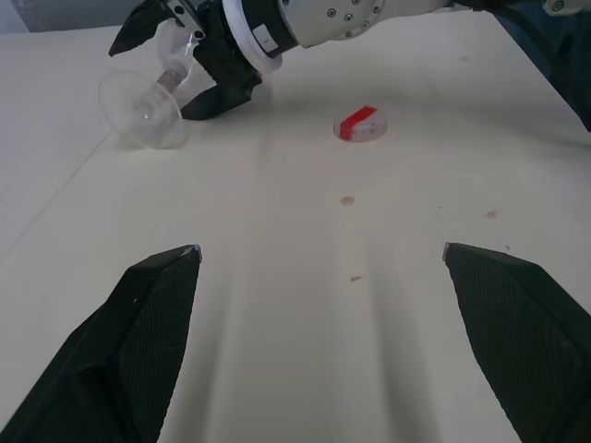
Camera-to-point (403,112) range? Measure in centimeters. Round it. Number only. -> 32
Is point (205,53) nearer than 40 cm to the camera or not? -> Yes
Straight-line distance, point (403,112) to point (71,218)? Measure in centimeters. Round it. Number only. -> 28
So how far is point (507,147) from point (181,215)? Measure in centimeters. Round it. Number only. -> 25
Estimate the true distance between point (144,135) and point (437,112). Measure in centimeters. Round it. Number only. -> 25
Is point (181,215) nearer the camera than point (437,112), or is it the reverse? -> point (181,215)
